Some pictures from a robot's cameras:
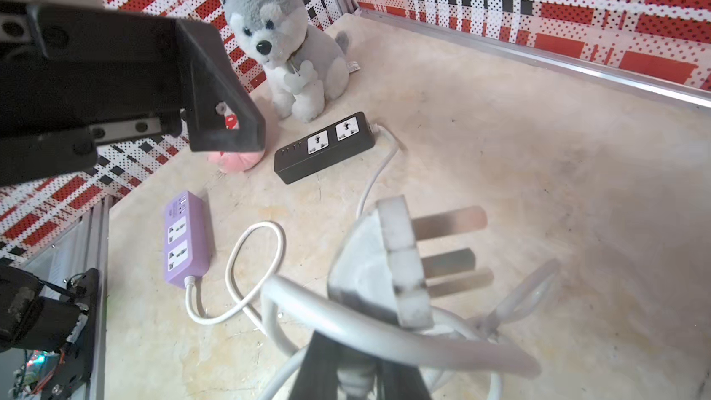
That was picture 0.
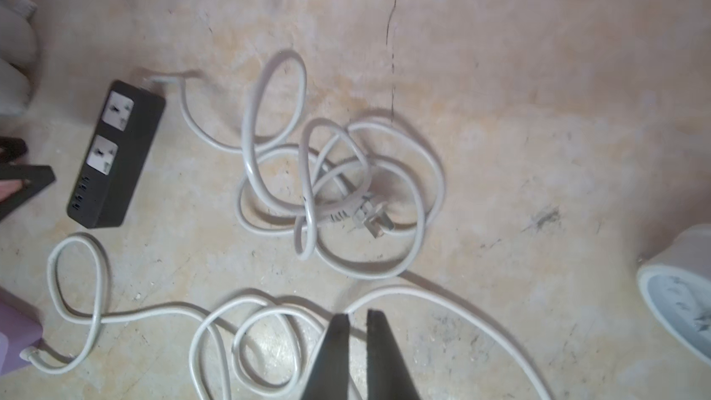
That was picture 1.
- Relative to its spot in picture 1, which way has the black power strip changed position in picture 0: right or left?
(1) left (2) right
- 2
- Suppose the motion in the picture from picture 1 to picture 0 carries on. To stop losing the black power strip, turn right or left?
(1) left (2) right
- 2
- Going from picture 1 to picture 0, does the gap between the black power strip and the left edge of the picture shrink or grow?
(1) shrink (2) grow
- 2
